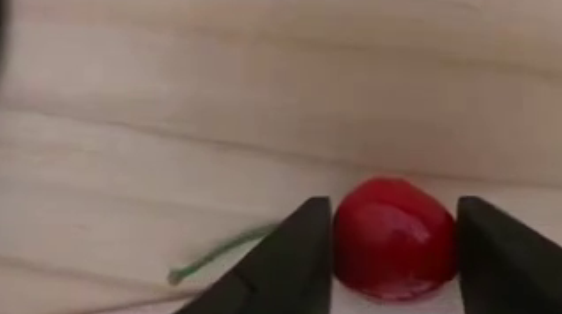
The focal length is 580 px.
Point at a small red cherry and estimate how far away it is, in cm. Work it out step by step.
Position in the image: (393, 239)
Endpoints: (394, 177), (394, 300)
Span in the image = 300 − 177 = 123 px
Physical span ≈ 2.2 cm
Depth = focal length × physical span ÷ span in the image = 580 × 2.2 ÷ 123 = 10.4 cm
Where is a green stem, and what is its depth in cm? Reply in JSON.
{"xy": [207, 258], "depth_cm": 12.9}
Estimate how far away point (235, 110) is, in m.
0.118
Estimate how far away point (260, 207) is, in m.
0.124
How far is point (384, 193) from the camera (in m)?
0.104
